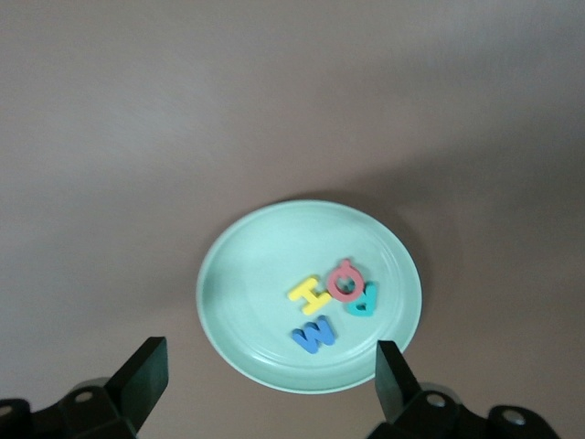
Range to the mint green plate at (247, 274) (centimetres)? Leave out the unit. 33.6
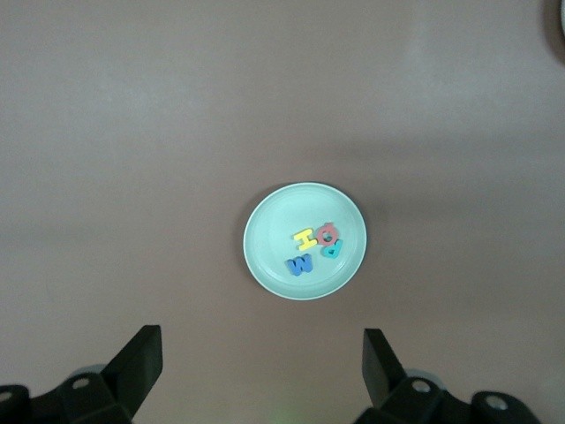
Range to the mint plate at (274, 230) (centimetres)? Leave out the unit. 56.5
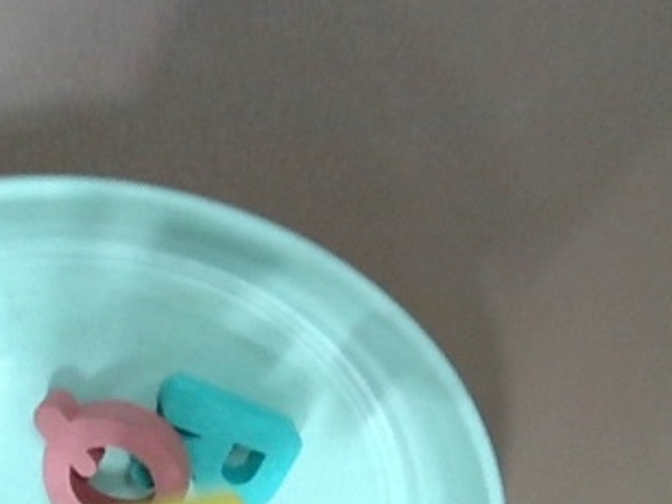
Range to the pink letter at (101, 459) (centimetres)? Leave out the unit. 18.3
